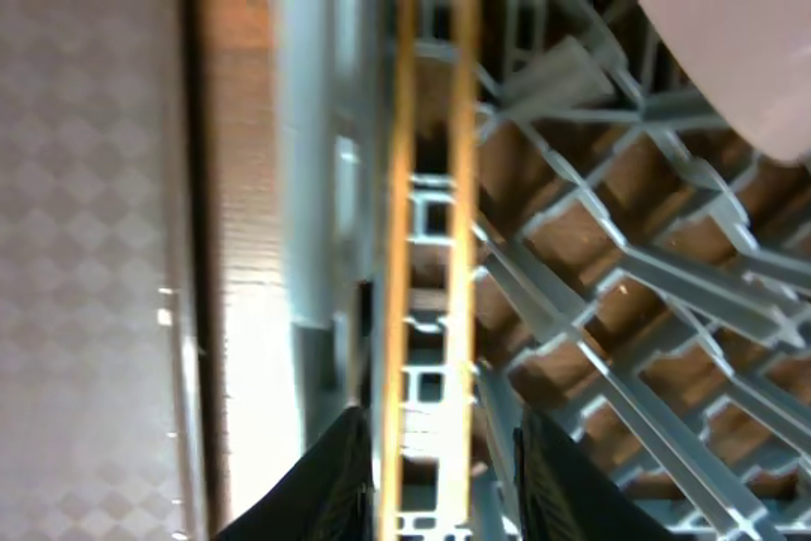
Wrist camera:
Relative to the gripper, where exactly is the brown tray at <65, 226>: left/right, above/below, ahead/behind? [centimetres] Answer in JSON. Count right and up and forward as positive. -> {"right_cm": -14.3, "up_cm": 0.9, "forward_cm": 10.3}
